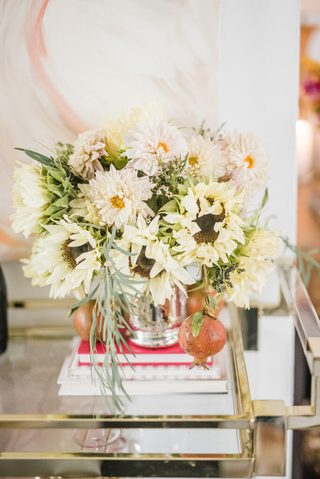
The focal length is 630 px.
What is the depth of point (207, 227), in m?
0.902
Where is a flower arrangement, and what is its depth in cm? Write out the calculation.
Pixel: (145, 221)
Edges: (16, 230), (265, 199)
Span in pixels = √((265 − 16)² + (230 − 199)²) = 251 px
Actual span ≈ 37.2 cm
Distance = focal length × actual span / span in pixels = 630 × 37.2 / 251 = 93.4 cm
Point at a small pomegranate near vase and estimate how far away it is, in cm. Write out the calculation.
Pixel: (202, 329)
Edges: (199, 365), (204, 265)
Span in pixels = √((204 − 199)² + (365 − 265)²) = 100 px
Actual span ≈ 14.9 cm
Distance = focal length × actual span / span in pixels = 630 × 14.9 / 100 = 93.9 cm
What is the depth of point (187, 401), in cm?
102.8
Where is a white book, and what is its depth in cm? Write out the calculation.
Pixel: (144, 378)
Edges: (58, 376), (226, 378)
Span in pixels = √((226 − 58)² + (378 − 376)²) = 168 px
Actual span ≈ 27.9 cm
Distance = focal length × actual span / span in pixels = 630 × 27.9 / 168 = 104.6 cm
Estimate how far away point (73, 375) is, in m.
1.059
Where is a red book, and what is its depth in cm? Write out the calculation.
Pixel: (139, 355)
Edges: (77, 352), (212, 358)
Span in pixels = √((212 − 77)² + (358 − 352)²) = 135 px
Actual span ≈ 22.7 cm
Distance = focal length × actual span / span in pixels = 630 × 22.7 / 135 = 105.9 cm
